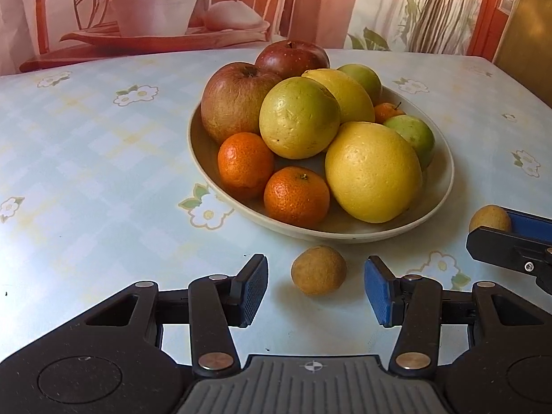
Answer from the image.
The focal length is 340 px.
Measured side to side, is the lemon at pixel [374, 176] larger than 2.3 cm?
yes
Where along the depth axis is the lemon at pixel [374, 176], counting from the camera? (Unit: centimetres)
roughly 17.9 cm
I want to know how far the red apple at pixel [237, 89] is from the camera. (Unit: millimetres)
roughly 206 mm
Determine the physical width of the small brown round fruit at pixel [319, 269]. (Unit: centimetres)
roughly 2.7 cm
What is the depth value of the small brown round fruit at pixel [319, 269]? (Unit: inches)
roughly 6.4 in
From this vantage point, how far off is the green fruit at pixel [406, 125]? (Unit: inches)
roughly 8.7 in
